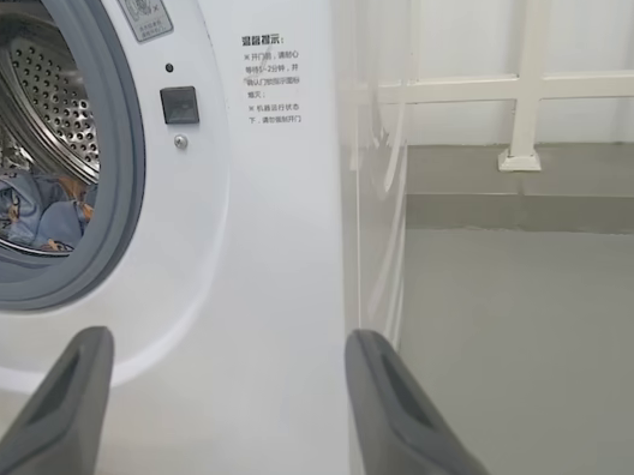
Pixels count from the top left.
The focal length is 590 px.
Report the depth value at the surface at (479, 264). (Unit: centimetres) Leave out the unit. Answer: 114.0
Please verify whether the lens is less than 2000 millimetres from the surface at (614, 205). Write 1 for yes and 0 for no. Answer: 1
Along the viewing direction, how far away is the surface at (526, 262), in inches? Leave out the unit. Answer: 44.8
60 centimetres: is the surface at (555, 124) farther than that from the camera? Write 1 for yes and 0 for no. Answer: 1
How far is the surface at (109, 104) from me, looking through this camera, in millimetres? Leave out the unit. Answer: 368
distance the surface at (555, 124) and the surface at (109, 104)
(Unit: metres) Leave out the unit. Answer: 1.164
